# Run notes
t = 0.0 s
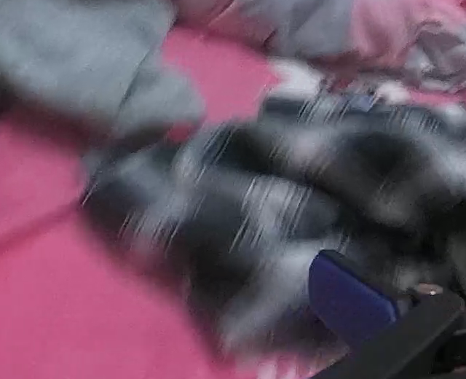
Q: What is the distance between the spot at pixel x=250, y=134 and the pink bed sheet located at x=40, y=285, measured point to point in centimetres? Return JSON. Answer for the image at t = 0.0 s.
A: {"estimate_cm": 13.8}
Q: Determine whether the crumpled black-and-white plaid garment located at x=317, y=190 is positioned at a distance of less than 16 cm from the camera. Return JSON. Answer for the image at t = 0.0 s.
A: {"estimate": false}
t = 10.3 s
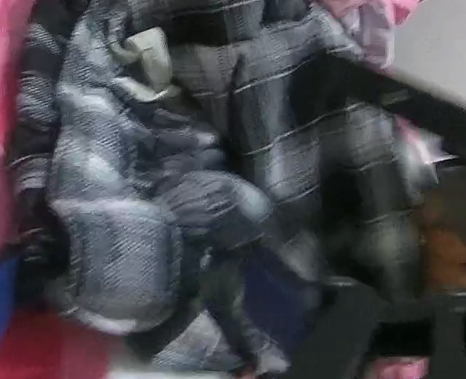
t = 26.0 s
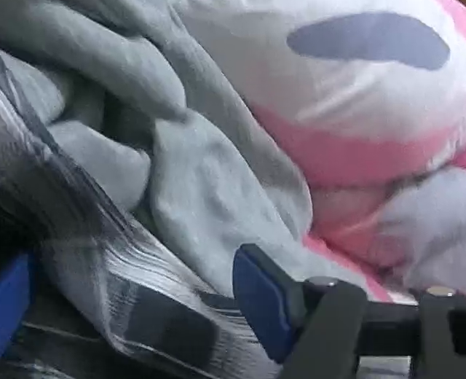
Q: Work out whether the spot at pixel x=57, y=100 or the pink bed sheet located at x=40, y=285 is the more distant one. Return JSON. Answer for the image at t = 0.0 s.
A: {"estimate": "spot at pixel x=57, y=100"}
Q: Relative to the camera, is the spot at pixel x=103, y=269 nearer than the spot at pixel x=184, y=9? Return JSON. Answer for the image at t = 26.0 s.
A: {"estimate": true}
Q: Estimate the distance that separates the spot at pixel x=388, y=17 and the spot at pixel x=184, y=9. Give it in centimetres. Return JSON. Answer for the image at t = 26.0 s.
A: {"estimate_cm": 22.4}
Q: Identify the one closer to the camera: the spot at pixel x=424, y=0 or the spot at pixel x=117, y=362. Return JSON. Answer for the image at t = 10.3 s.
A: {"estimate": "spot at pixel x=117, y=362"}
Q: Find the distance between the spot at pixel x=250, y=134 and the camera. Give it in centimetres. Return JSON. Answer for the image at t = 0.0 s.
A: {"estimate_cm": 30.1}
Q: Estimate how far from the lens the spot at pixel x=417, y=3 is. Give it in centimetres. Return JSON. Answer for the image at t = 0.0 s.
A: {"estimate_cm": 62.5}
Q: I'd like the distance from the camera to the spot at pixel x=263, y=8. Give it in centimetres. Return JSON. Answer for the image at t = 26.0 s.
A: {"estimate_cm": 36.0}
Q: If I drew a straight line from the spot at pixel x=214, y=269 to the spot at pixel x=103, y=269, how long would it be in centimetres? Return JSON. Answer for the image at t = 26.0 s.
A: {"estimate_cm": 11.4}
